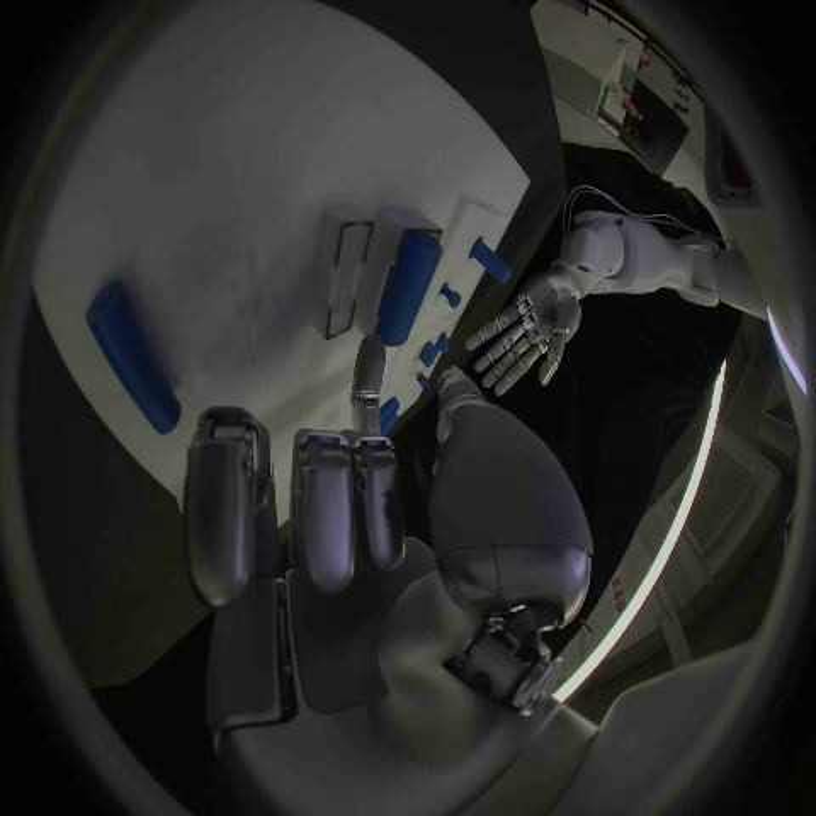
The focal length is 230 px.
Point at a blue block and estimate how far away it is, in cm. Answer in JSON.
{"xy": [408, 281], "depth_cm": 11.4}
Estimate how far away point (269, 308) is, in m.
0.090
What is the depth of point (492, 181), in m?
0.157
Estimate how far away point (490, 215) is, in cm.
18.9
